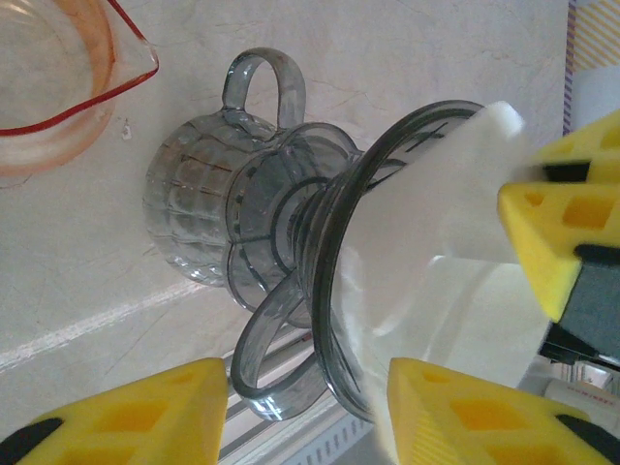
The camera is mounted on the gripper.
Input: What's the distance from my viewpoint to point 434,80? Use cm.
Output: 36.7 centimetres
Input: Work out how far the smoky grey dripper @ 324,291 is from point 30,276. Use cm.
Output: 18.2 centimetres
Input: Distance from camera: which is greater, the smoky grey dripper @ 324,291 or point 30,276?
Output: Point 30,276
